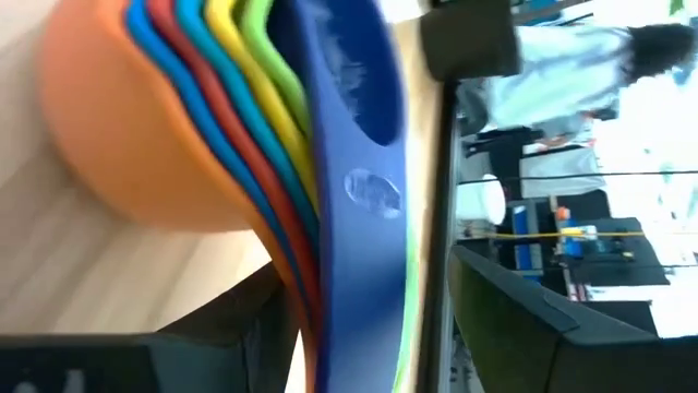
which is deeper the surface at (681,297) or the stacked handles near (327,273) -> the surface at (681,297)
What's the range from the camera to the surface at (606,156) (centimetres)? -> approximately 366.1 cm
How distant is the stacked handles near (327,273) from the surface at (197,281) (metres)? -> approximately 0.075 m
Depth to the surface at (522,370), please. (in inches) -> approximately 2.7 in
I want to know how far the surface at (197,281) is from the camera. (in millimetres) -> approximately 122 mm
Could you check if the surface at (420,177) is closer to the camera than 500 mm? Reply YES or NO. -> YES
